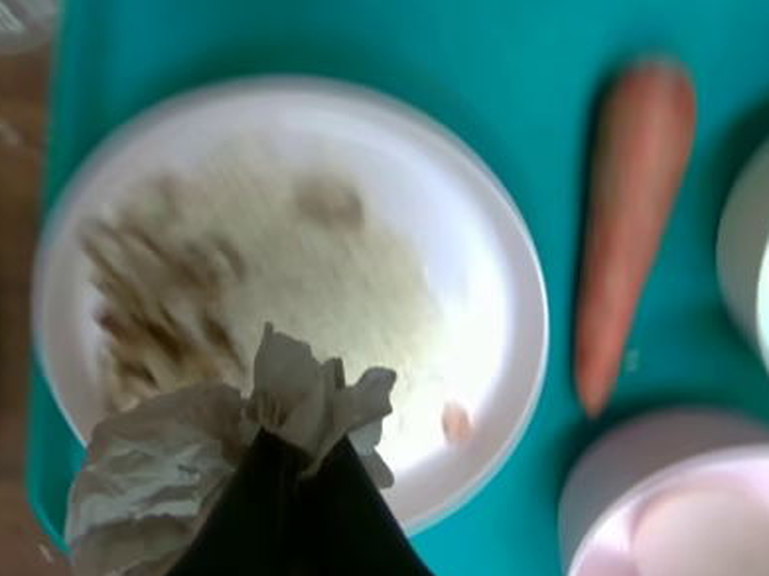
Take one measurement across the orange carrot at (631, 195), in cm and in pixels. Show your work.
Actual size ≈ 13.1 cm
Endpoints: (588, 415), (659, 59)
Size in the image = √((659 − 588)² + (415 − 59)²) = 363 px
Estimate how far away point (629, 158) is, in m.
0.205
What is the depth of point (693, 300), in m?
0.242
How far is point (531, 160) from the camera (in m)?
0.231
